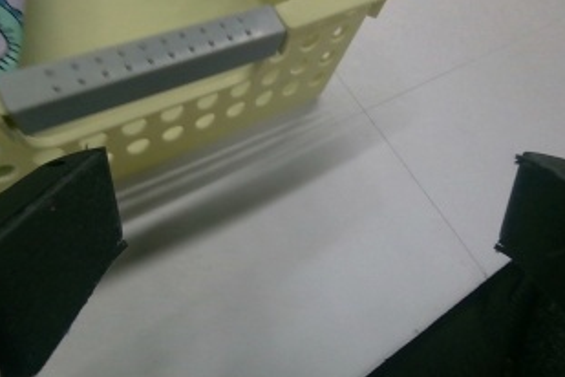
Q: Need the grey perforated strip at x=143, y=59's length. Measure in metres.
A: 0.076 metres
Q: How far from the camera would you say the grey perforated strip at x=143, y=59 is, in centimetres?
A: 10.3 centimetres
